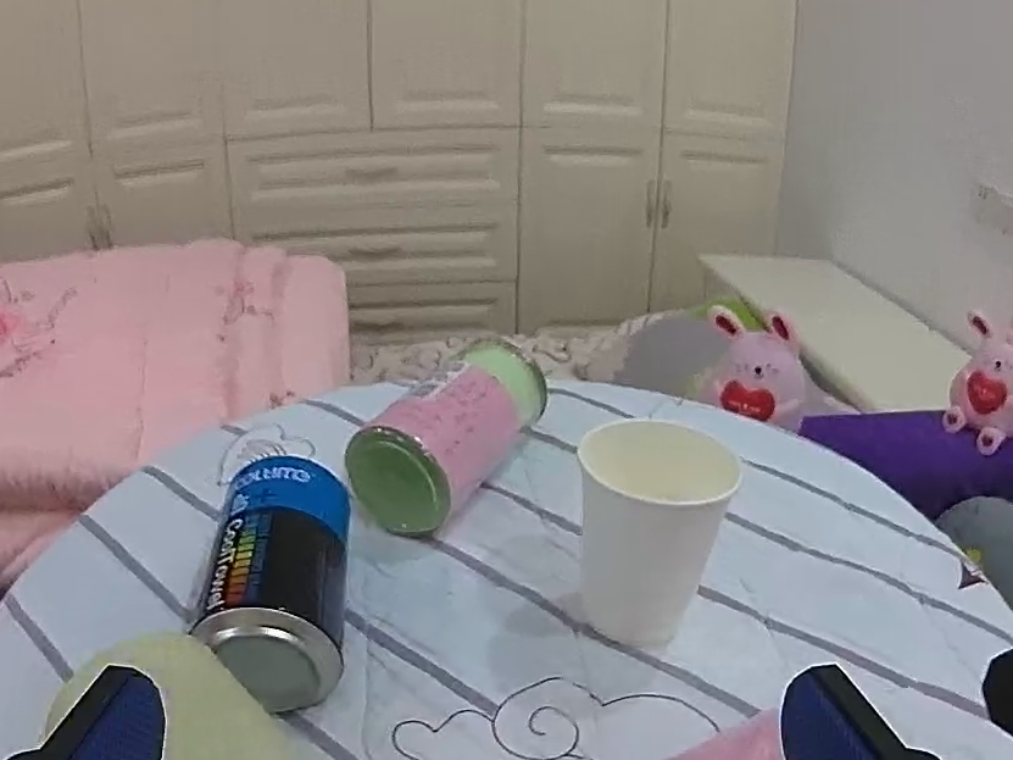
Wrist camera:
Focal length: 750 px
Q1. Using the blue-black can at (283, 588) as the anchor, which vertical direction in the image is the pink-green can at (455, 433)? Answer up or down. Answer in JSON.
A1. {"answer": "up"}

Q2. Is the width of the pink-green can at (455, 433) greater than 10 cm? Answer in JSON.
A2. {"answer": false}

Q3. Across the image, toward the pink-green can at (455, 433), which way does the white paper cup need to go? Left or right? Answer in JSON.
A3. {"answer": "left"}

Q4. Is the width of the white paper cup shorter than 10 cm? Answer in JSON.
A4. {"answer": true}

